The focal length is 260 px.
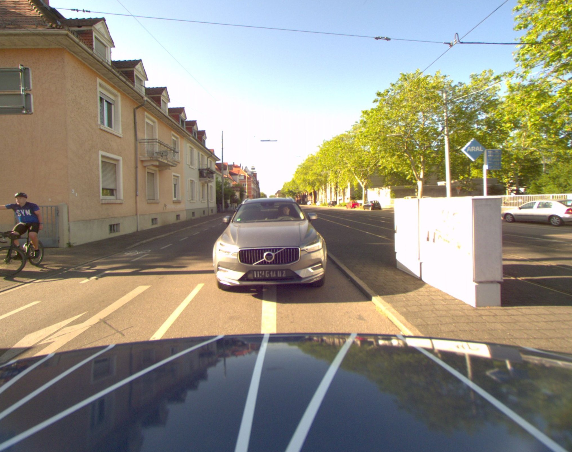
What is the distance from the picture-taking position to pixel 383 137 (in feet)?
91.5

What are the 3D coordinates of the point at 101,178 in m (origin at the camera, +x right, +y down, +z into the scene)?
(-8.24, -2.08, 10.67)

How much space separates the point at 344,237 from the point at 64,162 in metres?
11.0

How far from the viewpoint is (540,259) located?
262 inches

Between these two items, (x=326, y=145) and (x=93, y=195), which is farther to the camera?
(x=326, y=145)

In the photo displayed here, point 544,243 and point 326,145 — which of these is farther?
point 326,145

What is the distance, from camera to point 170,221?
18074mm

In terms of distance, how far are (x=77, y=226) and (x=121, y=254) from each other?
230cm

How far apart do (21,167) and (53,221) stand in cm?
223

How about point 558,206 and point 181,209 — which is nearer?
point 558,206

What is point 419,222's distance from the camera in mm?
4562

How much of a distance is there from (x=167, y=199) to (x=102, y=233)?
744 centimetres

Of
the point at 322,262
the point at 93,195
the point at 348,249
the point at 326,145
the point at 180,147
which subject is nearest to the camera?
the point at 322,262

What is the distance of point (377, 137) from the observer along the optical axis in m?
28.0

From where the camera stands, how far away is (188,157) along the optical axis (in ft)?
72.6

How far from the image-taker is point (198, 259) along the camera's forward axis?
25.6 feet

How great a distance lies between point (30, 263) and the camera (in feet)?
19.9

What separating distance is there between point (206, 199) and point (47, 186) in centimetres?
2038

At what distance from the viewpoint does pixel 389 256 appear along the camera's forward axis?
7184 mm

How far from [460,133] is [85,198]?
1242 inches

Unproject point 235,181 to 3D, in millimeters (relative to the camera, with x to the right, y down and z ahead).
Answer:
(-15405, -13356, 74949)

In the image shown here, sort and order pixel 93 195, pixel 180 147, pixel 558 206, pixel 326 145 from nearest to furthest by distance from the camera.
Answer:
pixel 93 195
pixel 558 206
pixel 180 147
pixel 326 145

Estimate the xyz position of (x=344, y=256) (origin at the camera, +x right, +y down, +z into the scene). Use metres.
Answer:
(1.57, 0.82, 7.45)
